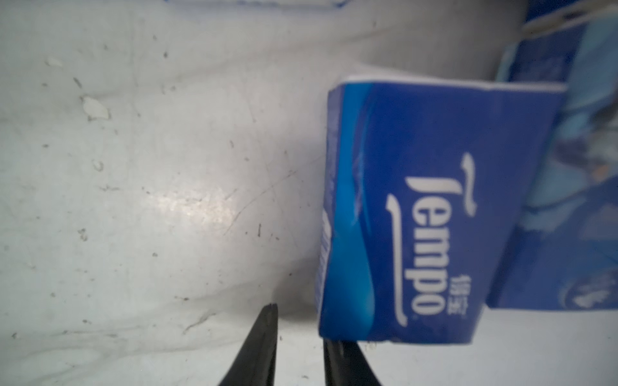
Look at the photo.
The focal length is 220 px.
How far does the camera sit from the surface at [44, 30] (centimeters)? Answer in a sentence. From the lens, the surface at [44, 30] is about 6.5 cm away.
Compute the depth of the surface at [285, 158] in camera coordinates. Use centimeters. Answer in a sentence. The camera is separated from the surface at [285, 158] by 7.9 cm.
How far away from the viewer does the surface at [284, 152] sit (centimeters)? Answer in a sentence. From the lens, the surface at [284, 152] is about 7.8 cm away.
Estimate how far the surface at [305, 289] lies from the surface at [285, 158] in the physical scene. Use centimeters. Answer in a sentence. Between the surface at [285, 158] and the surface at [305, 289], the distance is 5.6 cm.
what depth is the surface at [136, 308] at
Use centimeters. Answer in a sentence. From the lens, the surface at [136, 308] is about 9.8 cm away.
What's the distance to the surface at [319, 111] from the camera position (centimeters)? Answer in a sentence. The surface at [319, 111] appears at a camera distance of 7.4 cm.
